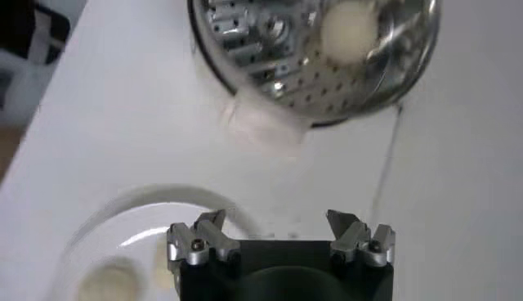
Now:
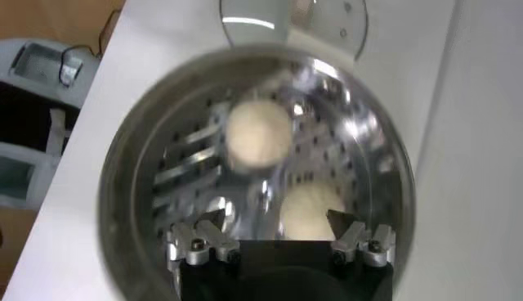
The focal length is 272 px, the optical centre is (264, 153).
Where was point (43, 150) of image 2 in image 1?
[25, 55]
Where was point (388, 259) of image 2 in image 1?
on the gripper
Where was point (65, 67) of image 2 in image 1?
out of view
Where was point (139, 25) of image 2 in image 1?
out of view
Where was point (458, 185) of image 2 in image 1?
[446, 83]
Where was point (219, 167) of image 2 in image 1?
out of view
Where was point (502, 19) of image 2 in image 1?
out of view
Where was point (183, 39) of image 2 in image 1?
out of view
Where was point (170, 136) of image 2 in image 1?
out of view
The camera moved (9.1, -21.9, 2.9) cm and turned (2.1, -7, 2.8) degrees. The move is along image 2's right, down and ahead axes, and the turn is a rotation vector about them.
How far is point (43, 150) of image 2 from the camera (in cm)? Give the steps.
In image 1: (25, 55)
Lens distortion: small
With the camera's turn undone = (25, 55) rotated by (-2.1, 7, -2.8) degrees = (77, 84)
Disparity in y = 84 - 150 = -66 px
Pixels from centre = 84 - 153 = -69 px
Depth = (focal length * move down - pixels from centre * move ahead) / disparity = (272 * (-21.9) - (-69) * 2.9) / (-66) = (-5956.8 - (-200.1)) / (-66) = -5756.7 / (-66) = 87.2 cm
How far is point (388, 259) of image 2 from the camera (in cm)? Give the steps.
In image 1: it moves with the camera, so can't triangulate
Depth ~ 15.1 cm
